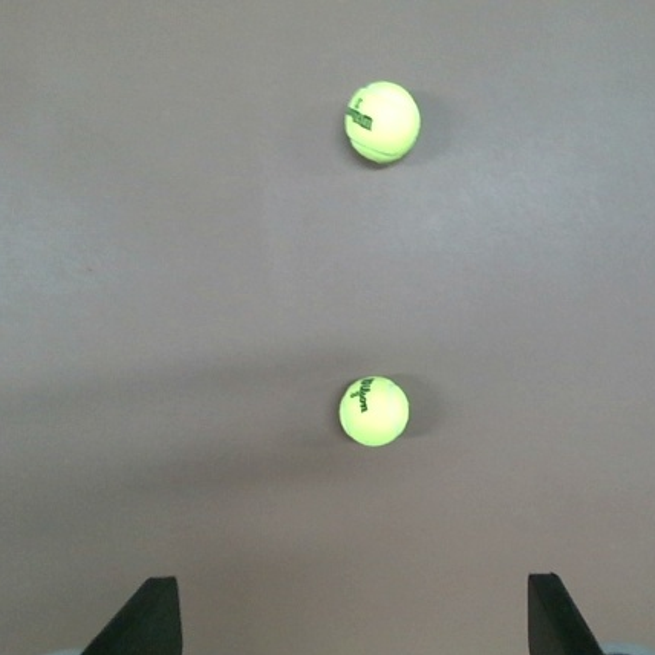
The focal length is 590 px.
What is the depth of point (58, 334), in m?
0.618
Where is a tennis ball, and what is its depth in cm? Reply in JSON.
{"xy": [381, 114], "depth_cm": 52.1}
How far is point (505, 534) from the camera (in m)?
0.654
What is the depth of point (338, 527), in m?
0.654
